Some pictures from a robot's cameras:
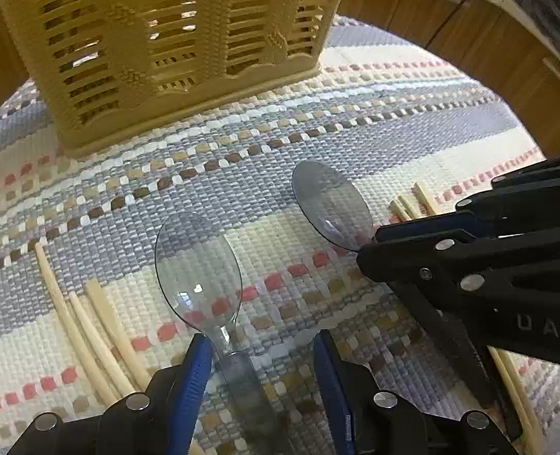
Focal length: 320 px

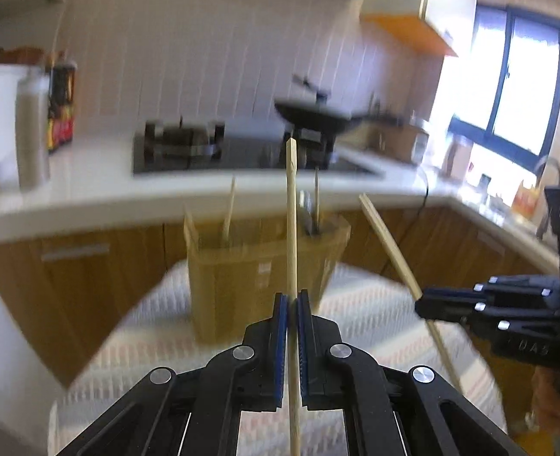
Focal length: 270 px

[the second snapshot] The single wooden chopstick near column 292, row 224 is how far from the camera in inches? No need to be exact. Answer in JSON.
{"estimate_in": 6}
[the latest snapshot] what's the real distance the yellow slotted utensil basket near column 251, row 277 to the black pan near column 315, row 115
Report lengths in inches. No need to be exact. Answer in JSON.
{"estimate_in": 24}
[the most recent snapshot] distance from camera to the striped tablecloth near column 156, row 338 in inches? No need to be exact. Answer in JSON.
{"estimate_in": 12}
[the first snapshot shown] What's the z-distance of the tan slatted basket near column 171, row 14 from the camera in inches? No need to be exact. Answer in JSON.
{"estimate_in": 5}
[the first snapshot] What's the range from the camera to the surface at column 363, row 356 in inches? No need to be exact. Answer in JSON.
{"estimate_in": 5}
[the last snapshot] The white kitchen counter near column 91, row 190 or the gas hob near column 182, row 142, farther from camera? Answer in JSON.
{"estimate": "gas hob"}
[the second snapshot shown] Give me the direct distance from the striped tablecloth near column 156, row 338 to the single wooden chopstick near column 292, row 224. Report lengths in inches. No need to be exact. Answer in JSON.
{"estimate_in": 10}
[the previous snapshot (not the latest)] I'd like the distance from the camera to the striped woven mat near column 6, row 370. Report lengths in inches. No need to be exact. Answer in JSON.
{"estimate_in": 4}
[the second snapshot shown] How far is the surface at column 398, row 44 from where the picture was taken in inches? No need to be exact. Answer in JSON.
{"estimate_in": 44}
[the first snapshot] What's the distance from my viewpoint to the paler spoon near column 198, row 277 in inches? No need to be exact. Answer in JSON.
{"estimate_in": 5}
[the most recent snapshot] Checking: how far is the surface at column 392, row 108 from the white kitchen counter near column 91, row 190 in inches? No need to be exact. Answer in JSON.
{"estimate_in": 60}
